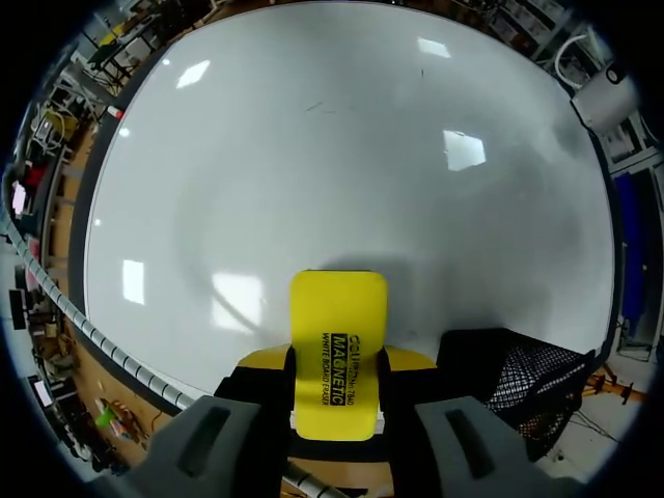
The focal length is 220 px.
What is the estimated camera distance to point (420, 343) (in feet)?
0.464

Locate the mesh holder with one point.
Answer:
(529, 379)

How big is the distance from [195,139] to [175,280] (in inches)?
5.28

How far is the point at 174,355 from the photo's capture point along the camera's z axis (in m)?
0.144

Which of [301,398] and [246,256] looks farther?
[246,256]

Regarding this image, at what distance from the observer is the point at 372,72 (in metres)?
0.159

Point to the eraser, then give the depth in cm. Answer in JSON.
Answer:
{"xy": [337, 323], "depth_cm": 10.9}

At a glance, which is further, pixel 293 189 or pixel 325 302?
pixel 293 189

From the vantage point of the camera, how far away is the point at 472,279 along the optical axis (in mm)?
144

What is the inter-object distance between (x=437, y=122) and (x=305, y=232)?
150 mm

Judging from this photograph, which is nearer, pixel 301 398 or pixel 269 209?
pixel 301 398

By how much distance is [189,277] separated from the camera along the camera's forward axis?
0.487 feet

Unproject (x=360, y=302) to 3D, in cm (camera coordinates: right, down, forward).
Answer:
(1.2, 2.5, 11.0)

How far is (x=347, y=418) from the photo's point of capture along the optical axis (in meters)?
0.102

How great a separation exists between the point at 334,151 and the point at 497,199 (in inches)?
5.66

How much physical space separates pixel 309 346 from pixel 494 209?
0.175 metres

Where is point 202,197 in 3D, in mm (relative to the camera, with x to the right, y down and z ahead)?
(-112, -47, 153)

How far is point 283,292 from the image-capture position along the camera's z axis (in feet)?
0.479

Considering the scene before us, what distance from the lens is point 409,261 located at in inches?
5.74

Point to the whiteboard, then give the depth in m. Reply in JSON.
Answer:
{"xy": [342, 156], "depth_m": 0.152}
